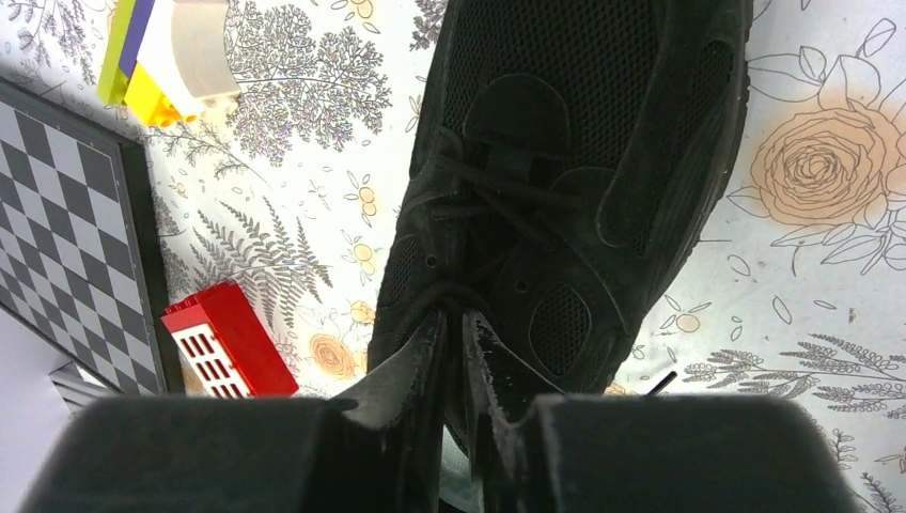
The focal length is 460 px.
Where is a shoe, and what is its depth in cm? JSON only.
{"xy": [580, 133], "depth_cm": 12.1}
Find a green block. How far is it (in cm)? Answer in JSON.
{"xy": [111, 82], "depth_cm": 25.9}
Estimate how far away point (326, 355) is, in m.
0.329
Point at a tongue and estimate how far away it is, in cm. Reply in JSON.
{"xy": [517, 120], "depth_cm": 12.4}
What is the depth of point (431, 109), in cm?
14.3
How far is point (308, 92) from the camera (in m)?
0.239
